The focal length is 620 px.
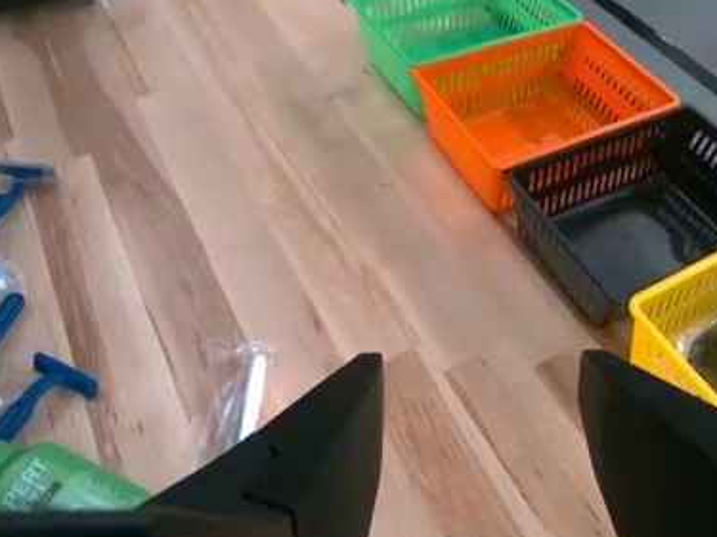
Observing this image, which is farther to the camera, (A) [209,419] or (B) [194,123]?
(B) [194,123]

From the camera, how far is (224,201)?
435 millimetres

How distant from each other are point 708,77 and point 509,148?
184.8 centimetres

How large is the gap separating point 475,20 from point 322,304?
321 millimetres

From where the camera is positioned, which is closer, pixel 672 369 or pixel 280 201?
pixel 672 369

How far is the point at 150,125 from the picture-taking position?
0.49 m

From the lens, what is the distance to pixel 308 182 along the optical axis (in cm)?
44.4

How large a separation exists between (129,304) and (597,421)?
33.9 centimetres

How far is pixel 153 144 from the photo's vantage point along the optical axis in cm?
47.2

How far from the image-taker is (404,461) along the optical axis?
0.32m

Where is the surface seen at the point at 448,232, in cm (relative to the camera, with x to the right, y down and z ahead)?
(6.1, -2.4, 41.0)

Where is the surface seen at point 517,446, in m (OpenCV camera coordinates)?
(0.084, 0.094, 0.319)

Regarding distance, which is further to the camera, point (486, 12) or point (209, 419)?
point (486, 12)

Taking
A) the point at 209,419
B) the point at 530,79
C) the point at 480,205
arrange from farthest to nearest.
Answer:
1. the point at 530,79
2. the point at 480,205
3. the point at 209,419

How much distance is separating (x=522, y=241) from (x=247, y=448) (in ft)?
1.16

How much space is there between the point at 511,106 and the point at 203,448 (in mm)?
333

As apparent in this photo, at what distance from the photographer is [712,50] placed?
6.504 feet

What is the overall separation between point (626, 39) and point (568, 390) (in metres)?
2.06

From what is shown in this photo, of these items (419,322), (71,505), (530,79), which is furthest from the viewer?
(530,79)

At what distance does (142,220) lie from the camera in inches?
16.77

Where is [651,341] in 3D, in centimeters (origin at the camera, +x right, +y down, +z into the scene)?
(14.7, 3.6, 29.4)

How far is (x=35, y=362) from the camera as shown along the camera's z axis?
13.95 inches

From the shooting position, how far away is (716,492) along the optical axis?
6.1 cm
